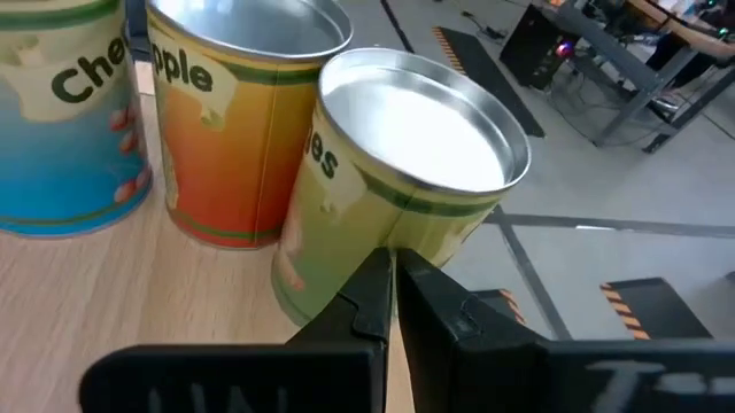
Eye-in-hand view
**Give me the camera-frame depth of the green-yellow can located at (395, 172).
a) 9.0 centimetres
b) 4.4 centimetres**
a

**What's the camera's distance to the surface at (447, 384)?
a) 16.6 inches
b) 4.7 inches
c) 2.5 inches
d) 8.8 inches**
c

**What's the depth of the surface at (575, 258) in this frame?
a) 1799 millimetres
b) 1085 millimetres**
a

